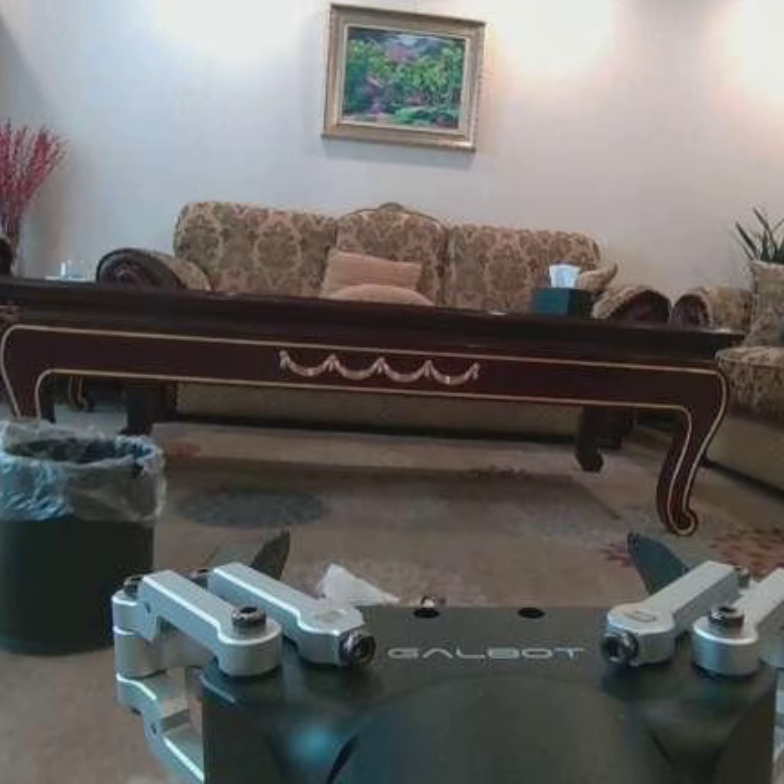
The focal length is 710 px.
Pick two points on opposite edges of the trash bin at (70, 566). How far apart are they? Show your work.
Physical size ≈ 34.4 cm
Opposite edges: (70, 430), (70, 652)
Size in pixels = 652 − 430 = 222 px
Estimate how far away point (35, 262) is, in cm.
354.2
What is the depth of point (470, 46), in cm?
364.4
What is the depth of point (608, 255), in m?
3.80
